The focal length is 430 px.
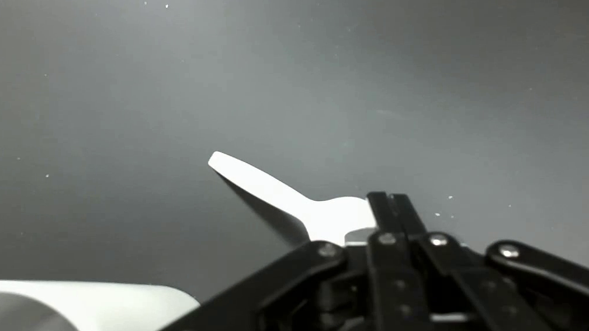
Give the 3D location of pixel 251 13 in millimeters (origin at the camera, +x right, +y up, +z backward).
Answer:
(-28, 101, -289)

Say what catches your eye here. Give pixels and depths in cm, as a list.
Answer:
- spoon [264, 185]: 25.9 cm

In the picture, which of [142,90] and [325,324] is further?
[142,90]

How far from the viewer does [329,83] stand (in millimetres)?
273

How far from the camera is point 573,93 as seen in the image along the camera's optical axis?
10.13 inches

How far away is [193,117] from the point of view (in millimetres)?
277

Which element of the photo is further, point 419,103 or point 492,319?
point 419,103

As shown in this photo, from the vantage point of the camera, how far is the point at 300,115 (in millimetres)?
270

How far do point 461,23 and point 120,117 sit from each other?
0.23 m

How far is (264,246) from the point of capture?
0.26 m

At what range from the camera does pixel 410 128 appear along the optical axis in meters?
0.26

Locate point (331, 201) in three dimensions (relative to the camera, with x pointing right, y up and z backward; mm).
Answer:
(22, -21, -250)

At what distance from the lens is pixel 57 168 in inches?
10.94

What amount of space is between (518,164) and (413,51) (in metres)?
0.10

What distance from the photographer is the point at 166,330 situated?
9.1 cm

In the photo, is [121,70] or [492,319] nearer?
[492,319]

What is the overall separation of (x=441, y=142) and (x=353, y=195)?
0.06 meters
